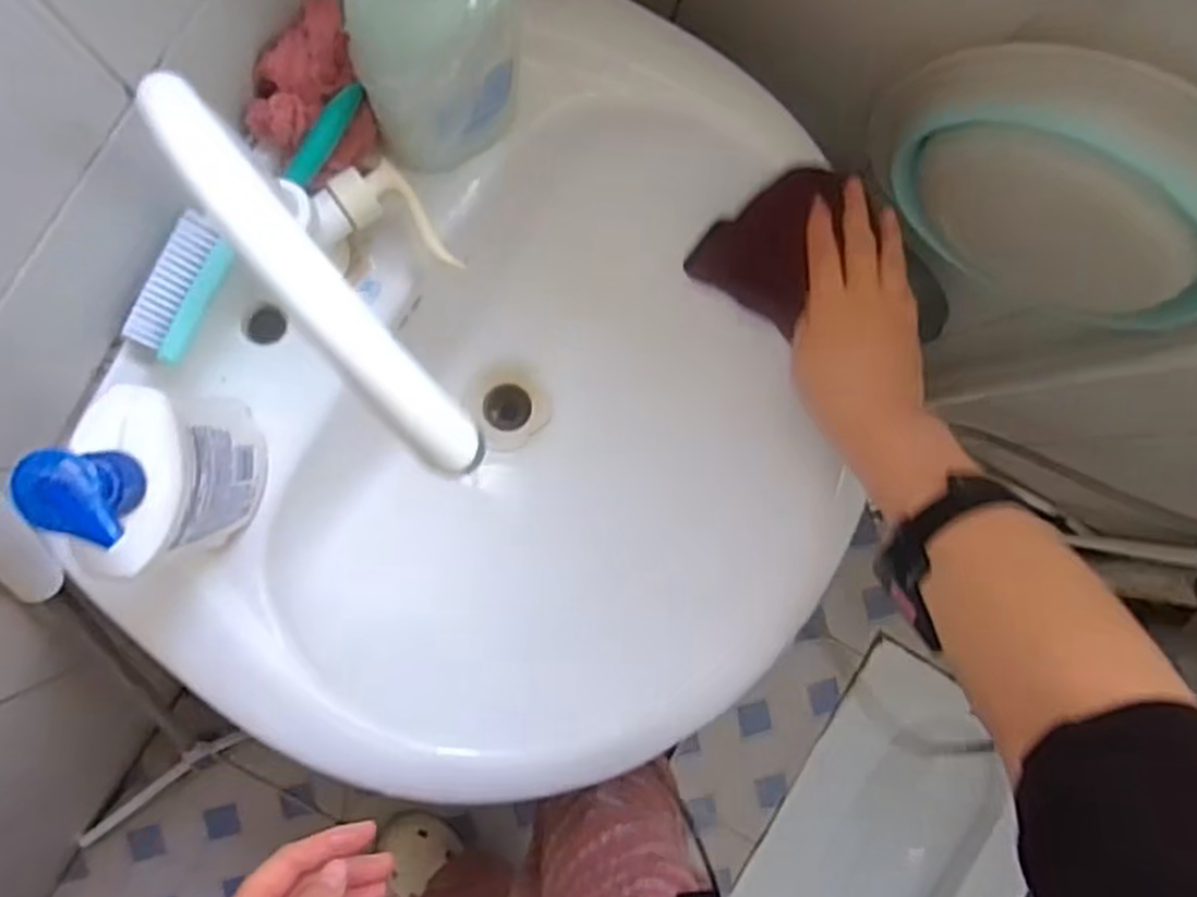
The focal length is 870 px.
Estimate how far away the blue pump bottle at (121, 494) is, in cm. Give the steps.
Endpoints: (9, 482), (266, 481)
True size ~ 12.9 cm
Size in the image = sqrt((266 - 9)**2 + (482 - 481)**2) = 257 px
Depth = focal length * true size / size in the image = 870 * 12.9 / 257 = 43.7 cm
